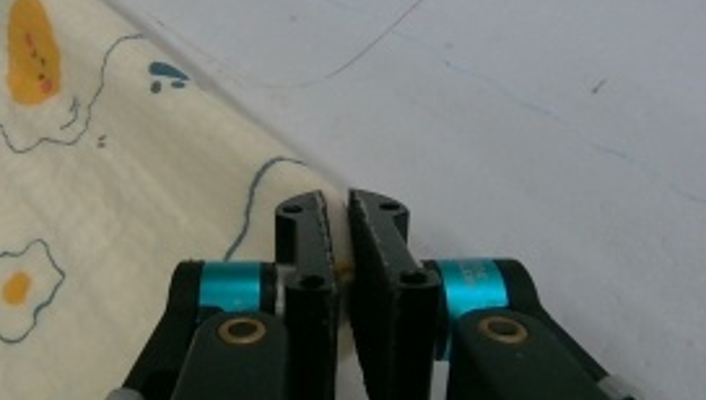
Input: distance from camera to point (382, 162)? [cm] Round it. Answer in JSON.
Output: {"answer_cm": 14}
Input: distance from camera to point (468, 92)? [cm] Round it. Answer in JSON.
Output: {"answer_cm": 15}
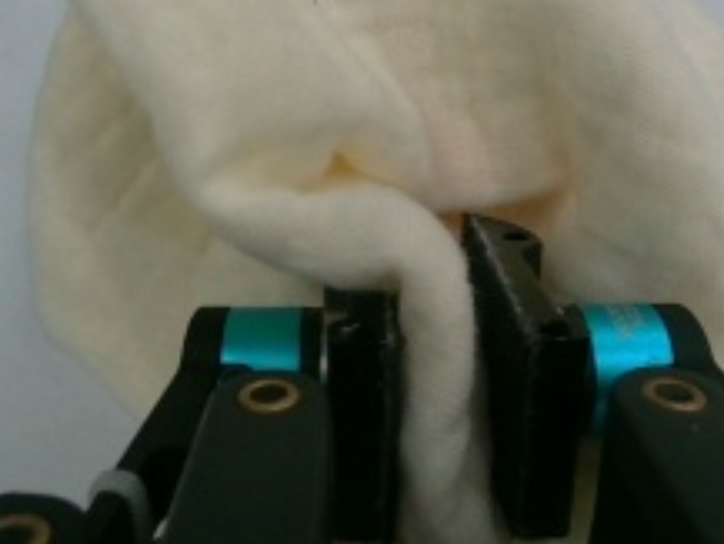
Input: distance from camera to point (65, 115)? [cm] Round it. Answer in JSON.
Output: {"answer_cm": 12}
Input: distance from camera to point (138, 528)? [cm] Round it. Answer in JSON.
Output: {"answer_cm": 6}
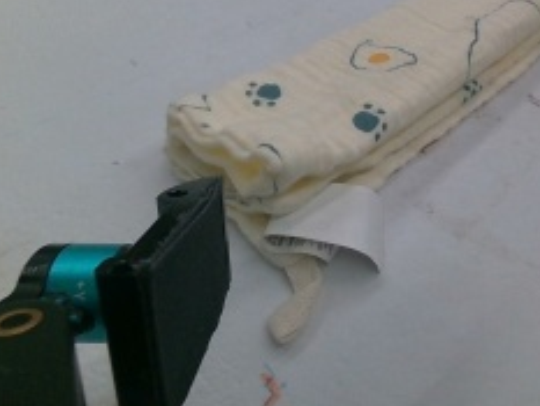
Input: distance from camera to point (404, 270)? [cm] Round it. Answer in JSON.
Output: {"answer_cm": 18}
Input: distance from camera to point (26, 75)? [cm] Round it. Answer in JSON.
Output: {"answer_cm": 25}
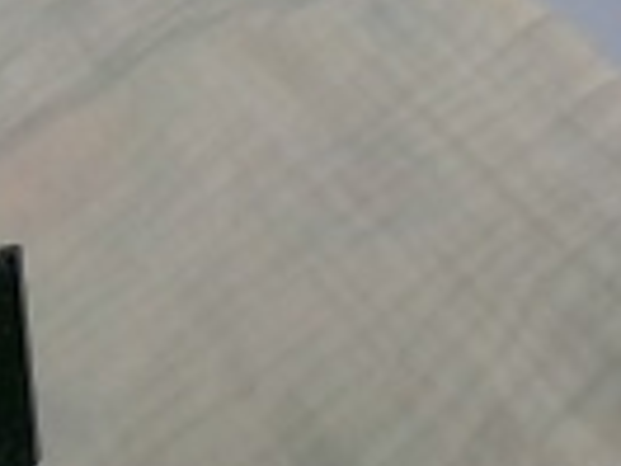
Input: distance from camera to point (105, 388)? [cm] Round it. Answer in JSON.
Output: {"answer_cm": 20}
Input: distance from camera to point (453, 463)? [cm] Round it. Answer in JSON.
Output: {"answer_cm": 18}
